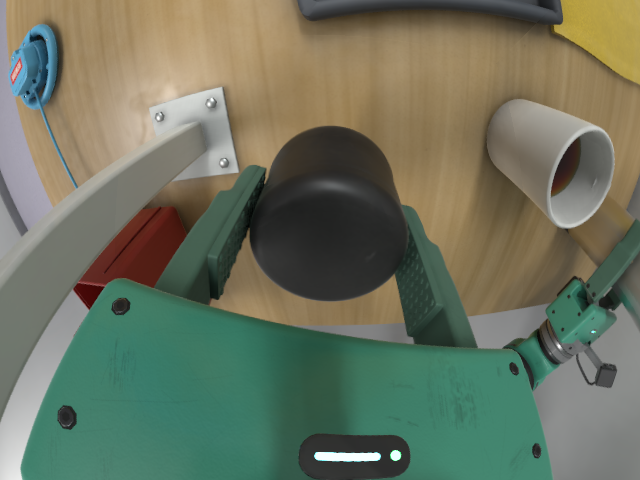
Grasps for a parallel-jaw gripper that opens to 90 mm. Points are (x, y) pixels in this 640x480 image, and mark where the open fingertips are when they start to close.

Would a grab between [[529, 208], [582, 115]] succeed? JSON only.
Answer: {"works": true}

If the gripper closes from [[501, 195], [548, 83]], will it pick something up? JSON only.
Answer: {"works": false, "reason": "slips"}

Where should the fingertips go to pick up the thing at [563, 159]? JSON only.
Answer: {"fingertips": [[534, 211], [580, 112]]}

